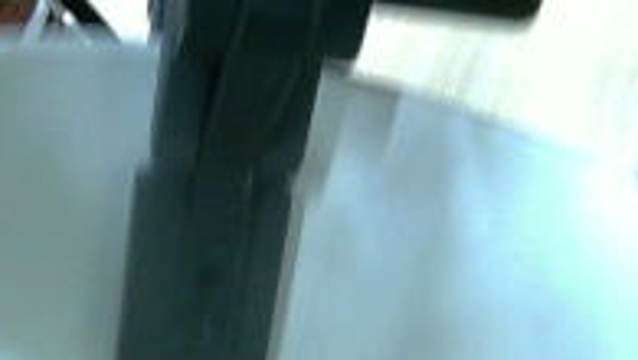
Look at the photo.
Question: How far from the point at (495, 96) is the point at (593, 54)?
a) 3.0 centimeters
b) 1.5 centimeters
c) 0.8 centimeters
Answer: a

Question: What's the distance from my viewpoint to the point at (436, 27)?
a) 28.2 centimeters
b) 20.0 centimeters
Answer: a

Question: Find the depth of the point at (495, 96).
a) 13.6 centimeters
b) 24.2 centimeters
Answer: b

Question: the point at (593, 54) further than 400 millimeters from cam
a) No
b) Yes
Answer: a

